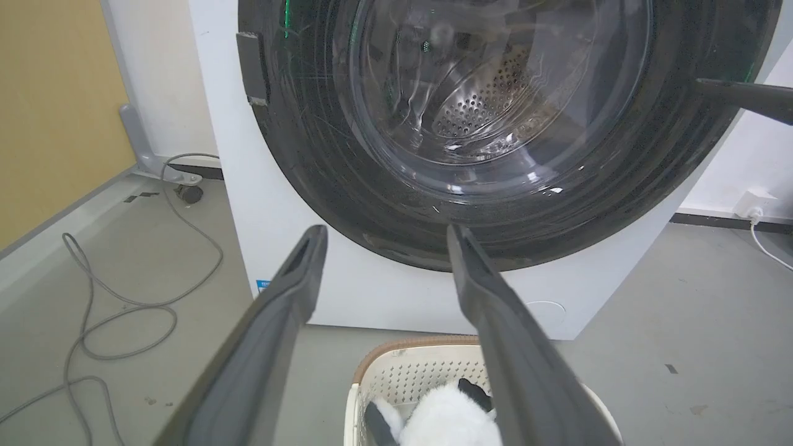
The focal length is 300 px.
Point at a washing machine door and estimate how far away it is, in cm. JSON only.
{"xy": [495, 204], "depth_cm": 39.7}
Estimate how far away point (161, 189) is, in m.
0.911
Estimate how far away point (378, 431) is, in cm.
41.9
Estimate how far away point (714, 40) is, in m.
0.254
